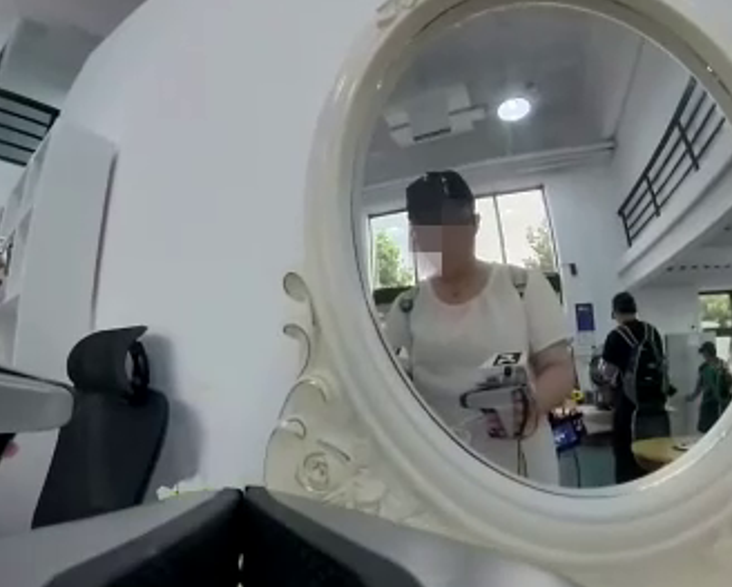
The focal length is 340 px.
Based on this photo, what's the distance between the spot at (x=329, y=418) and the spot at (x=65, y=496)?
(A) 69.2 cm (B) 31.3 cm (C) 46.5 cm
A
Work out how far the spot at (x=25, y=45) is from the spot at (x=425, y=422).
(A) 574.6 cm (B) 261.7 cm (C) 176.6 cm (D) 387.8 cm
A
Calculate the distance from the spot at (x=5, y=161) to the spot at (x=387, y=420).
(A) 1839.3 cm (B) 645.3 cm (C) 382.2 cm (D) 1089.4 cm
C
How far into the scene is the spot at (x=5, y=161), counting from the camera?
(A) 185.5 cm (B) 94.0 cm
A
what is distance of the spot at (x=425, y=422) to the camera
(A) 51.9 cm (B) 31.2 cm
B
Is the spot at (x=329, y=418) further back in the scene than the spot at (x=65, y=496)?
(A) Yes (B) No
B
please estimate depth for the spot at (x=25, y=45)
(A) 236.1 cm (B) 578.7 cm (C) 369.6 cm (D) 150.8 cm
A
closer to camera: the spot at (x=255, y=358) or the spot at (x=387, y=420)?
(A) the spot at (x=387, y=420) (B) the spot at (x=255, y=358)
A
